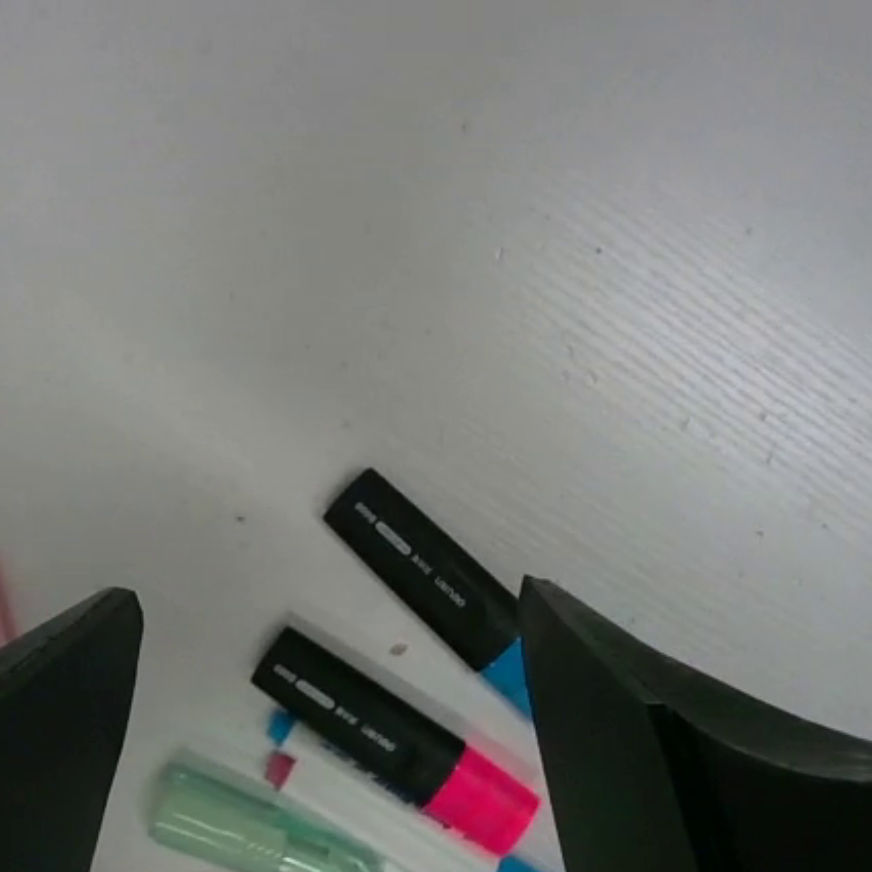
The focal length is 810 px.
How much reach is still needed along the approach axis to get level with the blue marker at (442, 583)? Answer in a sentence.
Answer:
I'd say 0.066 m.
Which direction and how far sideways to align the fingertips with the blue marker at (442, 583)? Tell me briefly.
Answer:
Approximately 0.033 m to the right.
